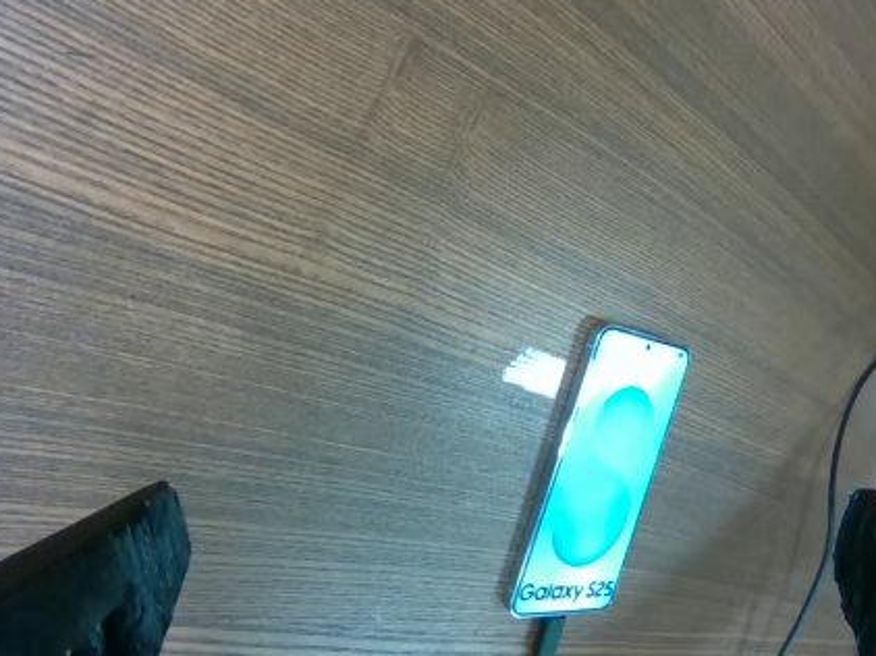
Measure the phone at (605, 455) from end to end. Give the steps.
Actual size ≈ 14.5 cm
Edge pixels: (554, 614), (645, 334)
Size in the image = √((645 - 554)² + (614 - 334)²) = 294 px
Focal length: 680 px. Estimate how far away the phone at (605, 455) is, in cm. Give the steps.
Distance = focal length × actual size / size in the image = 680 × 14.5 / 294 = 33.5 cm
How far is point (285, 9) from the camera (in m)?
0.21
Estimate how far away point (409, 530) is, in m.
0.28
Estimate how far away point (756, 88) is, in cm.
36.0
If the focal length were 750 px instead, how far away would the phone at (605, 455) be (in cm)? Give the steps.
Distance = focal length × actual size / size in the image = 750 × 14.5 / 294 = 37.0 cm
